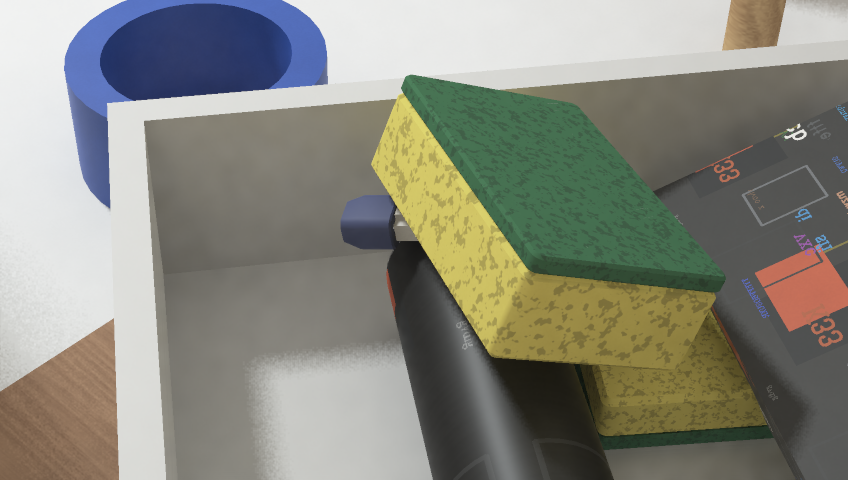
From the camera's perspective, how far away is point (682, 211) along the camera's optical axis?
0.54 m

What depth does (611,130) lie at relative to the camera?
557mm

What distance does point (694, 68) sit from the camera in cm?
54.8

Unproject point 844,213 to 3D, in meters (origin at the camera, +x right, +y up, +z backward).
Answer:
(0.141, 0.009, -0.502)

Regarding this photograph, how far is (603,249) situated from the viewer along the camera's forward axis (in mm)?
432

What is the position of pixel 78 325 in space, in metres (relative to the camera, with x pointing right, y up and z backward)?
(-0.126, -0.031, -0.547)

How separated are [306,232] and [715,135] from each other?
0.522ft

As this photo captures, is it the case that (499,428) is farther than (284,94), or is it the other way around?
(284,94)

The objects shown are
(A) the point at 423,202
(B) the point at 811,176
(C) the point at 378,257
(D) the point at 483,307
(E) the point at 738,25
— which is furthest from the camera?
(E) the point at 738,25

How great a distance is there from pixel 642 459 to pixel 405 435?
0.262ft

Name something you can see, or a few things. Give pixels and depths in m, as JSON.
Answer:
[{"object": "plug", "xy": [374, 223], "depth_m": 0.501}]

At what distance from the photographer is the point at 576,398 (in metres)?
0.46

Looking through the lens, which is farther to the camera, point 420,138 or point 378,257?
point 378,257

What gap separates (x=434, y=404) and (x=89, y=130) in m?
0.20

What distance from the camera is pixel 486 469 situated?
0.43 meters

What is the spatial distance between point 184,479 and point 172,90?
0.708 feet

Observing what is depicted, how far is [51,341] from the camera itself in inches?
21.30

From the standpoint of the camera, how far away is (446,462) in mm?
448
